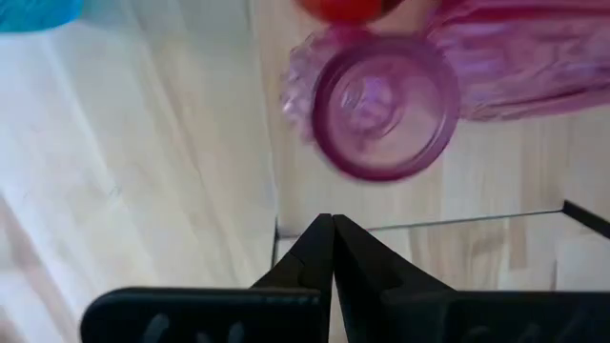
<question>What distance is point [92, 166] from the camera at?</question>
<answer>Point [92, 166] sits about 23.8 cm away.</answer>
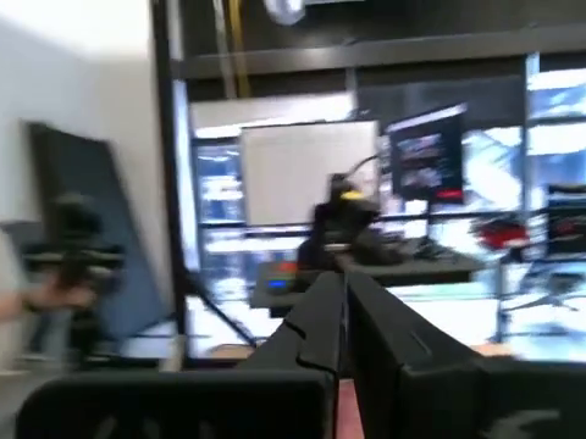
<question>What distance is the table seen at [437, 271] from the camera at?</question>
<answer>The table seen at [437, 271] sits about 123.8 cm away.</answer>
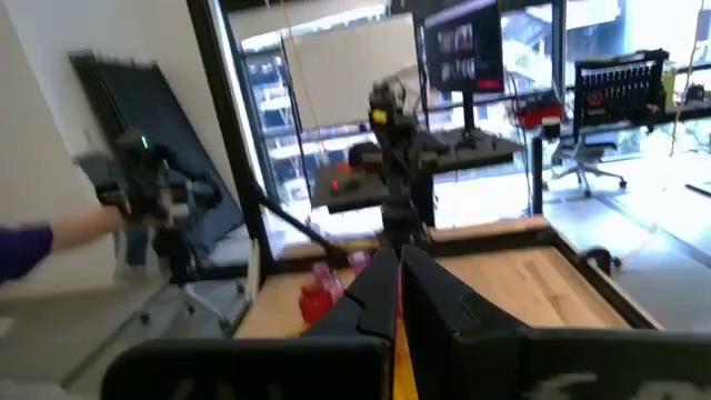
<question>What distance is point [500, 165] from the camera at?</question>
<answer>Point [500, 165] sits about 127.6 cm away.</answer>
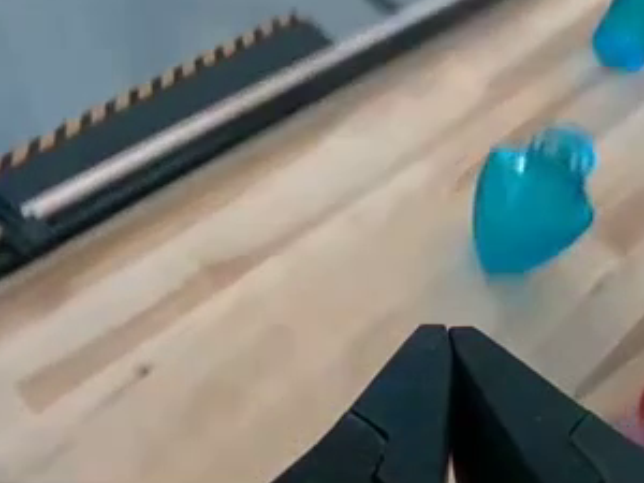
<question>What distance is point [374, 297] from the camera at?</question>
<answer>Point [374, 297] sits about 52.2 cm away.</answer>
